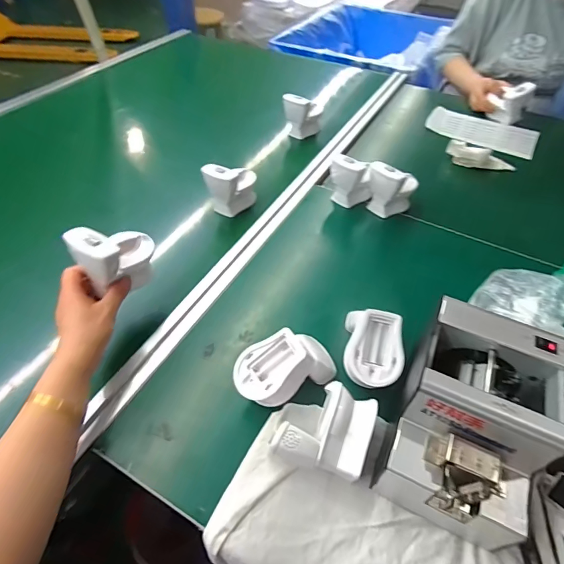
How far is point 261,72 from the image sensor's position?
2.01m

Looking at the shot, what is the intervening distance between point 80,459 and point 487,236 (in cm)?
86.0

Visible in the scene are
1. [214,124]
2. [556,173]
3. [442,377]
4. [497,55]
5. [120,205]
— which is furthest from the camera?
[214,124]

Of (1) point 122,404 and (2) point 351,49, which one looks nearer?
(1) point 122,404

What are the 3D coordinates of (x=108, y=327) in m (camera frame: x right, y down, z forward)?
(-0.213, 0.055, 0.469)

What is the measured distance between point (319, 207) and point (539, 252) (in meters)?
0.49

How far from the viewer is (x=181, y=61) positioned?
6.075 feet

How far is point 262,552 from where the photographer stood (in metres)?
0.39

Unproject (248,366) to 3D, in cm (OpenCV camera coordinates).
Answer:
(-3.9, 10.0, 45.7)

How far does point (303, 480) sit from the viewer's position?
0.42 meters

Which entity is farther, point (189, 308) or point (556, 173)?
point (556, 173)

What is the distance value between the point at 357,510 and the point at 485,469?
0.14m

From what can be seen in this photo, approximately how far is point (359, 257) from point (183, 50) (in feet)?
5.42

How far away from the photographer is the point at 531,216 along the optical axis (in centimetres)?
82.8

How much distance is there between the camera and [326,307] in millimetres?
670

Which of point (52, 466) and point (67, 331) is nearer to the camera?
point (52, 466)

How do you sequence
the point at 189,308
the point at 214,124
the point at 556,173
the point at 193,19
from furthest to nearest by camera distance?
1. the point at 214,124
2. the point at 193,19
3. the point at 556,173
4. the point at 189,308

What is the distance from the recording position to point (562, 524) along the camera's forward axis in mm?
407

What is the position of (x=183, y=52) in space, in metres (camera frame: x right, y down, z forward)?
(-0.476, -1.105, 1.818)

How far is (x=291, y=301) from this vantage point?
0.67 metres

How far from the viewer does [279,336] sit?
0.46m

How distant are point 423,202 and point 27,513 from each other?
0.87 m

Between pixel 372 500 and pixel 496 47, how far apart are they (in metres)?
1.19
